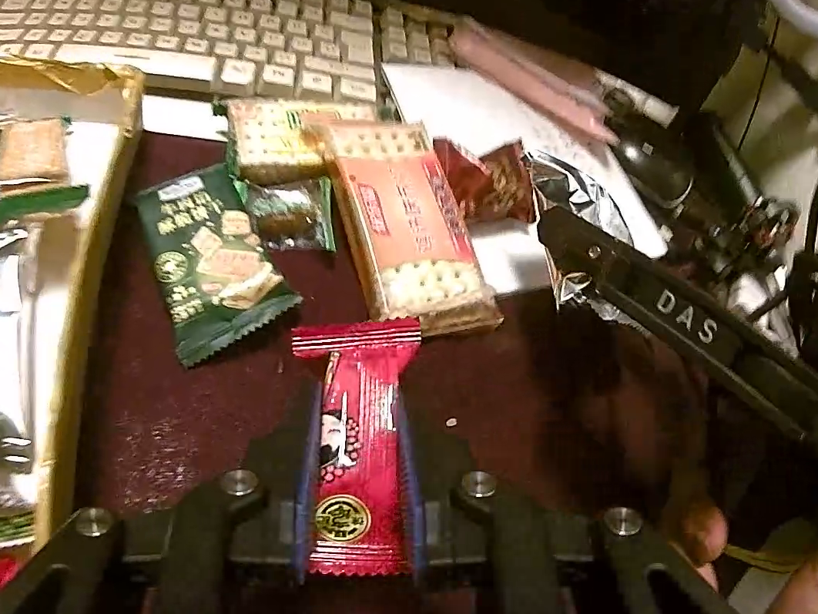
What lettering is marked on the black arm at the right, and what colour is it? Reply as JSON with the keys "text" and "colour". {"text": "DAS", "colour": "white"}
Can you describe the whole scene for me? Several wrapped snacks lie on a dark reddish-brown desk in front of a pale computer keyboard, with a white-lined box at the left edge. A black gripper at the bottom holds a shiny red packet between its jaws. Papers, foil and cables clutter the right side.
Nearer to camera: the red candy at (357, 461), or the orange soda-cracker pack at (414, 230)? The red candy
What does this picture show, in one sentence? It shows a gripper holding a small wrapped snack over a cluttered desk with other snack packets and a keyboard.
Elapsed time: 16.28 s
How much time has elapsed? 16.28 seconds
what depth is the object at (175, 431) at
Use cm. 15.2 cm
